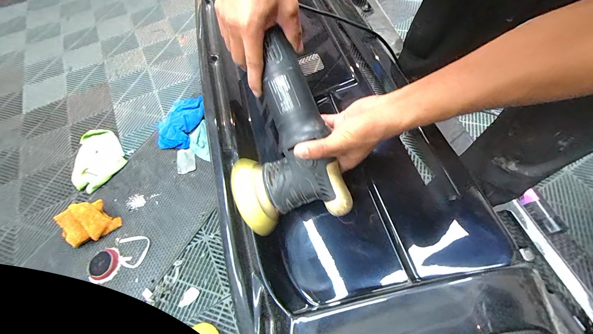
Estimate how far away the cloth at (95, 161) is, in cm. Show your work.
Edges: (90, 129), (90, 194)
True size ≈ 25.5 cm
Apparent size = 194 - 129 = 65 px
Focal length ≈ 250 px
Depth = focal length · true size / apparent size = 250 · 25.5 / 65 = 98.1 cm
